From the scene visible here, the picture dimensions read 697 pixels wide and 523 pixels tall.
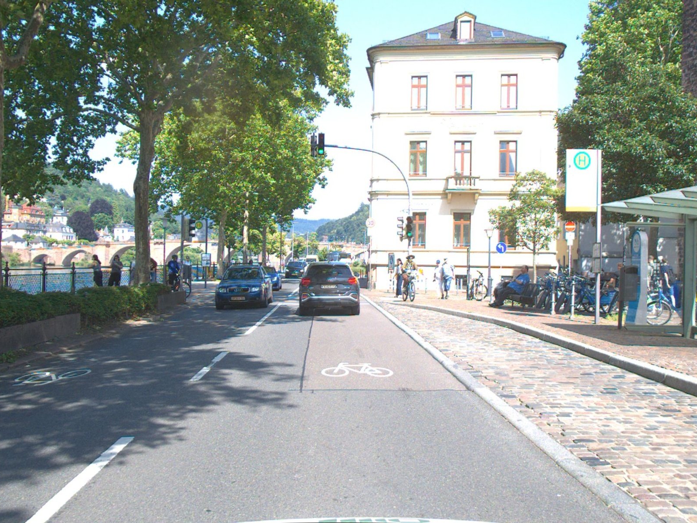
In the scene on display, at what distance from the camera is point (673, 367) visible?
907 centimetres

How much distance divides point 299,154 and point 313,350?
3572 centimetres

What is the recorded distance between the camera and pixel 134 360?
11.5 meters

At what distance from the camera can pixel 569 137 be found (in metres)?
17.8

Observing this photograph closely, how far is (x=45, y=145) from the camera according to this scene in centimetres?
2538

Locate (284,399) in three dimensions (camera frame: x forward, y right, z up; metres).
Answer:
(7.86, -0.72, -1.47)

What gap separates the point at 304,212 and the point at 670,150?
198 feet

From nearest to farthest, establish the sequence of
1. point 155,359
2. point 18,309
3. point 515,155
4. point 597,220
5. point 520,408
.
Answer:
point 520,408 < point 155,359 < point 18,309 < point 597,220 < point 515,155

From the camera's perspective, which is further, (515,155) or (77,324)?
(515,155)

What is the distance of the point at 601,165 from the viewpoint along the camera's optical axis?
685 inches

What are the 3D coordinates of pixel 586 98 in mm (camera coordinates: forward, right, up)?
(17389, 5850, 3828)

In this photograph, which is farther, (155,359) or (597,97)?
(597,97)

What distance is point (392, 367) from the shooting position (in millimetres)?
10274

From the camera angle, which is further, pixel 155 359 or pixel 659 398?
pixel 155 359

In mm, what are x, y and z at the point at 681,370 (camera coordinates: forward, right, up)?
(8830, 4147, -1288)

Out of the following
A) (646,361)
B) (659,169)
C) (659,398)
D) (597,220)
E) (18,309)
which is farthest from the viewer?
(597,220)

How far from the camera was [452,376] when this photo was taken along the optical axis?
9.42 meters

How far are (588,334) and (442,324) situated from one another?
399cm

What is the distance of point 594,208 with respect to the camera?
1607 centimetres

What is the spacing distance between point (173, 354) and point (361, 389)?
474cm

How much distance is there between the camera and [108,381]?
368 inches

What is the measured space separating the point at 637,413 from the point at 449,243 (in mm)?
35852

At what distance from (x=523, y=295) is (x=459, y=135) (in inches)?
874
